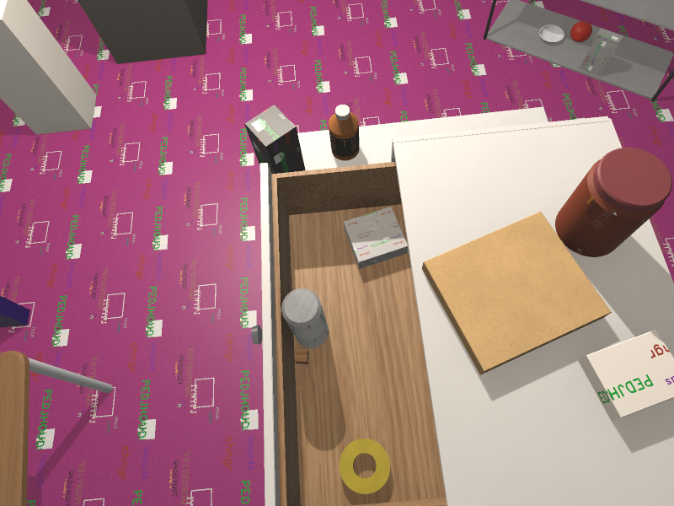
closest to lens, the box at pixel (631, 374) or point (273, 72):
the box at pixel (631, 374)
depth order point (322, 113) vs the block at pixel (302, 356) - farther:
point (322, 113)
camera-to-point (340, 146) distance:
1.053 m
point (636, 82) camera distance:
1.954 m
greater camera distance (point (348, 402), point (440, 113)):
point (440, 113)
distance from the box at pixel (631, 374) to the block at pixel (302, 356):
0.426 m
